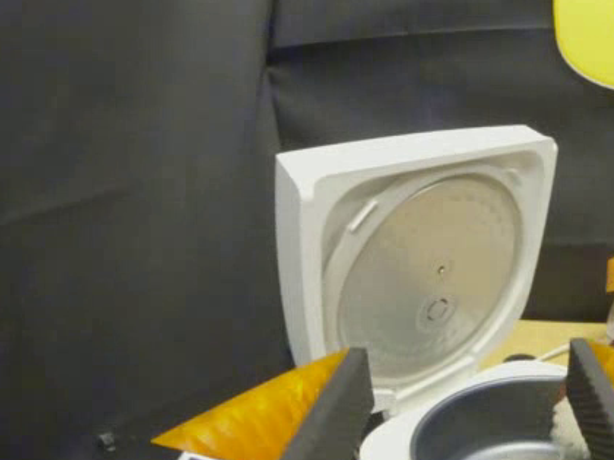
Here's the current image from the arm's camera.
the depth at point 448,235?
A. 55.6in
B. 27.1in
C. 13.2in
C
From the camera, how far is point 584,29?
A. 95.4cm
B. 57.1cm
B
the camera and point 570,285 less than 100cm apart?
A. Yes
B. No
A
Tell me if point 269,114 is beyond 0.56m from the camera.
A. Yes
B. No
A
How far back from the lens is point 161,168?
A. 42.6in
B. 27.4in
B
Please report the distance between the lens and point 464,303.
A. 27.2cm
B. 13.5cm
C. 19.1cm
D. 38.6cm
D
